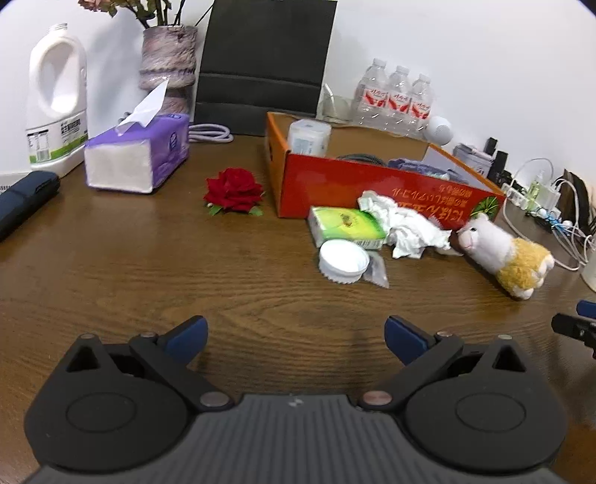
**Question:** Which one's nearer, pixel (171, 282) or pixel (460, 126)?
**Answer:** Looks like pixel (171, 282).

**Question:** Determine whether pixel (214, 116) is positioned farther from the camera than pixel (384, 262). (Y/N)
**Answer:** Y

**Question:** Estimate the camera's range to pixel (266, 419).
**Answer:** Its depth is about 5.3 cm.

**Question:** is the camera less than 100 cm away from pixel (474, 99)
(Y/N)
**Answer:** Y

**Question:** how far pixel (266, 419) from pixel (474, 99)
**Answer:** Roughly 89.1 cm in a straight line.

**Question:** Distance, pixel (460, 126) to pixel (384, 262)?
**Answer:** Best guess: 67.7 cm.

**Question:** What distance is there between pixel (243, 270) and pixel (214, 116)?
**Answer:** roughly 43.2 cm

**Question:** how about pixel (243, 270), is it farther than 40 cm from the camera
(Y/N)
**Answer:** N

